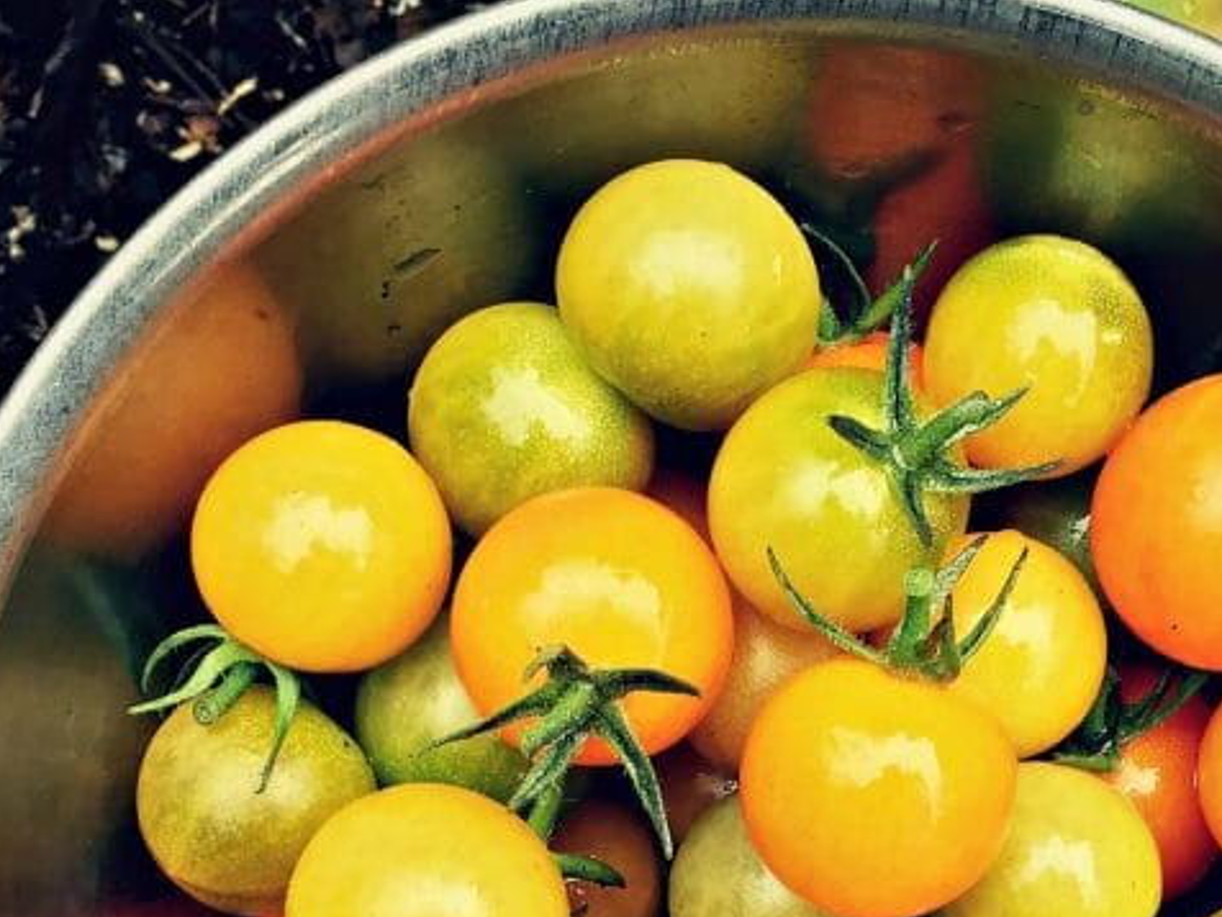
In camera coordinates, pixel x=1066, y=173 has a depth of 33.3 cm.
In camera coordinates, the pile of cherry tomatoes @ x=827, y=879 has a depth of 31.1 cm.
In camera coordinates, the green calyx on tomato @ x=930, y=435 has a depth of 30.7 cm.
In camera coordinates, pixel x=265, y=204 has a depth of 31.2 cm.
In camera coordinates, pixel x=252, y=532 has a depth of 31.8 cm.
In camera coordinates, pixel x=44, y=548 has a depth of 31.3 cm.
